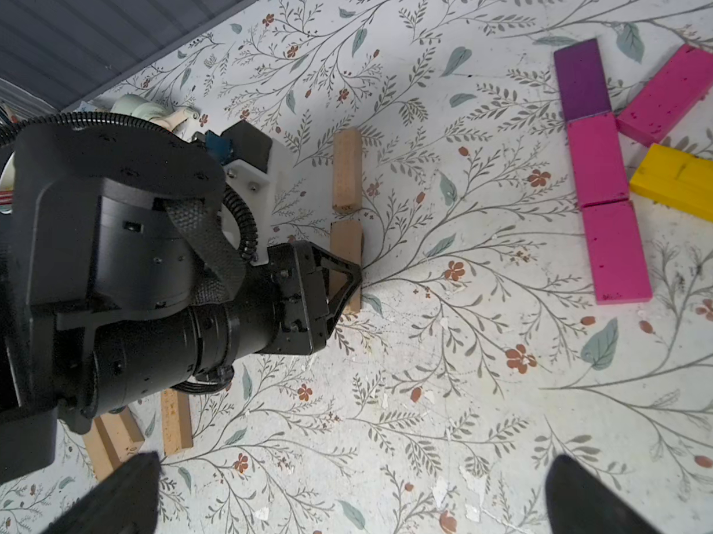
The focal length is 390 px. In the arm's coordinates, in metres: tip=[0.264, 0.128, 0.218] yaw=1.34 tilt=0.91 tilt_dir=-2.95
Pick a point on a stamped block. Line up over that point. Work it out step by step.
Stamped block: pixel (594, 137)
Where the gripper would land: (497, 432)
Gap right in the picture ≈ 0.088 m
Gap up in the picture ≈ 0.182 m
Picture right, in the arm's axes = (cos(yaw), sin(yaw)) = (cos(1.34), sin(1.34)) = (0.229, 0.973)
Picture up, in the arm's axes = (-sin(yaw), cos(yaw)) = (-0.973, 0.229)
Move = gap right × picture right + gap up × picture up = 0.088 × (0.229, 0.973) + 0.182 × (-0.973, 0.229) = (-0.157, 0.127) m
New position = tip + move = (0.264, 0.128) + (-0.157, 0.127) = (0.107, 0.255) m
Distance to move = √((-0.157)² + 0.127²) = 0.202 m
Already lined up (within 0.02 m)? 0.202 ≥ 0.02, so no
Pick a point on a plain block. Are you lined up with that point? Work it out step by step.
Plain block: pixel (694, 67)
Where the gripper would land: (497, 432)
Gap right in the picture ≈ 0.150 m
Gap up in the picture ≈ 0.212 m
Picture right, in the arm's axes = (cos(yaw), sin(yaw)) = (cos(1.34), sin(1.34)) = (0.229, 0.973)
Picture up, in the arm's axes = (-sin(yaw), cos(yaw)) = (-0.973, 0.229)
Move = gap right × picture right + gap up × picture up = 0.150 × (0.229, 0.973) + 0.212 × (-0.973, 0.229) = (-0.172, 0.194) m
New position = tip + move = (0.264, 0.128) + (-0.172, 0.194) = (0.092, 0.322) m
Distance to move = √((-0.172)² + 0.194²) = 0.259 m
Lined up (within 0.02 m)? 0.259 ≥ 0.02, so no
